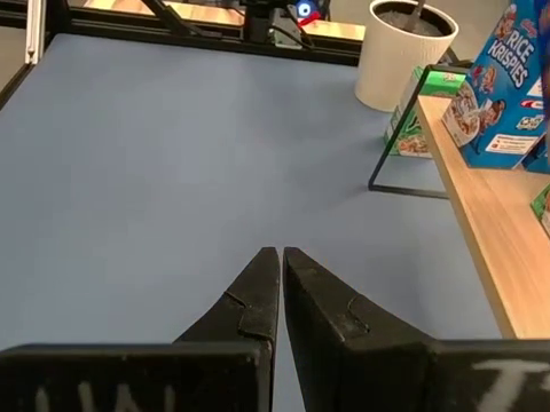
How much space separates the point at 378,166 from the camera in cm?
48.4

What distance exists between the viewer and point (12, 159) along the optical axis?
1.492 ft

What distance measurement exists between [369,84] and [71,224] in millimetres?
487

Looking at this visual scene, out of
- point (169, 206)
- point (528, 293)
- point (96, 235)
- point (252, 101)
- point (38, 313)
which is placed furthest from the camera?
point (252, 101)

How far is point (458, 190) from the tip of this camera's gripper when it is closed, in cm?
25.3

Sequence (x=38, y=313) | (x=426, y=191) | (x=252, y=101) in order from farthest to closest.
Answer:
(x=252, y=101)
(x=426, y=191)
(x=38, y=313)

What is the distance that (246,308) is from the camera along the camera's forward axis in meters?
0.070

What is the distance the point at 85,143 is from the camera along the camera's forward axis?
0.493 meters

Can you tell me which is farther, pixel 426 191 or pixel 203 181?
pixel 426 191

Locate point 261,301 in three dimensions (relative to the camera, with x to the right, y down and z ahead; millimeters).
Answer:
(-3, 19, 73)

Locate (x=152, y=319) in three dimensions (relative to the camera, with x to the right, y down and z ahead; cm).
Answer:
(-11.8, 11.0, 35.4)

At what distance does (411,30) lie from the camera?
581 mm

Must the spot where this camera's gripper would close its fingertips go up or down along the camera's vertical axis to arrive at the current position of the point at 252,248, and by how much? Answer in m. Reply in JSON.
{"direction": "down", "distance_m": 0.029}

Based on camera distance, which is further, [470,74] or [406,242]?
[406,242]

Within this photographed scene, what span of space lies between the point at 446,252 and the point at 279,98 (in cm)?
34.7

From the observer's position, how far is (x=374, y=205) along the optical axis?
1.635ft

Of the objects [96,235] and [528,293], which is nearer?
[528,293]

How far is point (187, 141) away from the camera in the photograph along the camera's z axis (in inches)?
20.71

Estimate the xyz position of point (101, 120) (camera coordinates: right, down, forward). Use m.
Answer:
(-0.250, -0.123, 0.527)

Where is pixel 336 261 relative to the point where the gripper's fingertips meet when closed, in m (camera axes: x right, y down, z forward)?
(0.064, 0.044, 0.322)

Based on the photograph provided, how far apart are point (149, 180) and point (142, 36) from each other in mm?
363

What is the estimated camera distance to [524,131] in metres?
0.305

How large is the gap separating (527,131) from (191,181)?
1.154 feet

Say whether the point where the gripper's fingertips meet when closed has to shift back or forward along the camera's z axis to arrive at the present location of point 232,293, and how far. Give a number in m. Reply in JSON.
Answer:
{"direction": "back", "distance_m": 0.033}

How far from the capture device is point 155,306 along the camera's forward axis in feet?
1.191

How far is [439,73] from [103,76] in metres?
0.500

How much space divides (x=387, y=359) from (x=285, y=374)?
328 mm
